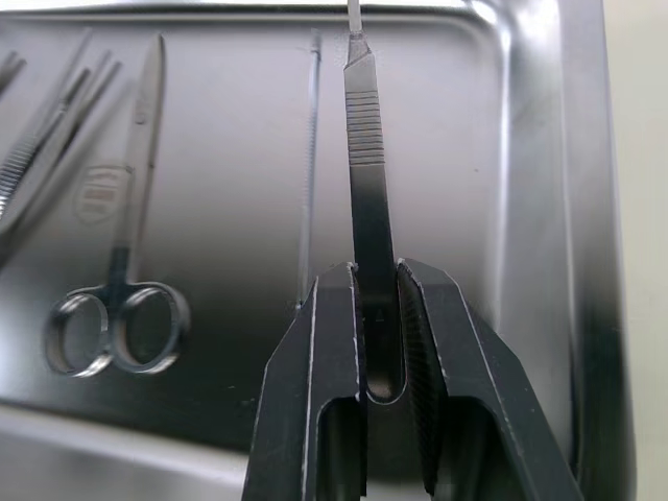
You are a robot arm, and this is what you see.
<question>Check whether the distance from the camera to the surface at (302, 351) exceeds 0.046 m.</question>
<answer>Yes.</answer>
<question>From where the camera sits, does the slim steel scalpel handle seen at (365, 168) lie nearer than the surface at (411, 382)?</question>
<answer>No.</answer>
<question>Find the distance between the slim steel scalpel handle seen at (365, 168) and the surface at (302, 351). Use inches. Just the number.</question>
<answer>2.5</answer>
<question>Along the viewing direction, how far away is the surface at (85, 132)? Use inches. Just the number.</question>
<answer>6.1</answer>
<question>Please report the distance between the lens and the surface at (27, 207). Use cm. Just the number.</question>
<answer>14.3</answer>
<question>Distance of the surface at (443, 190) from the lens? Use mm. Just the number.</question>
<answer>119</answer>
